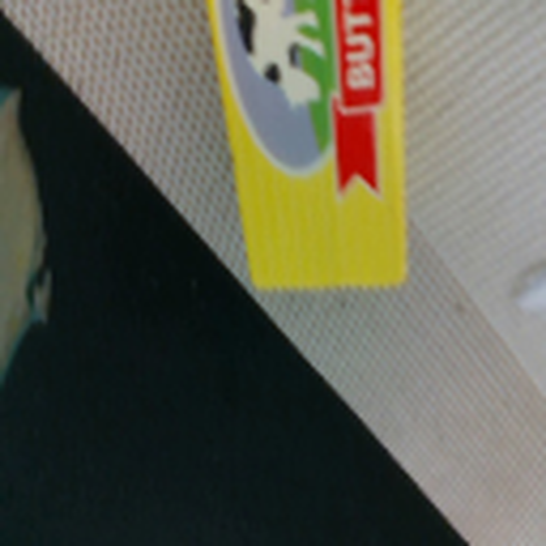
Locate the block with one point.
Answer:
(313,134)

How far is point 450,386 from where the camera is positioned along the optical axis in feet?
0.56

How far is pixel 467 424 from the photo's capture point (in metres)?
0.18

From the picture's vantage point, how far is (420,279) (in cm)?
14.8
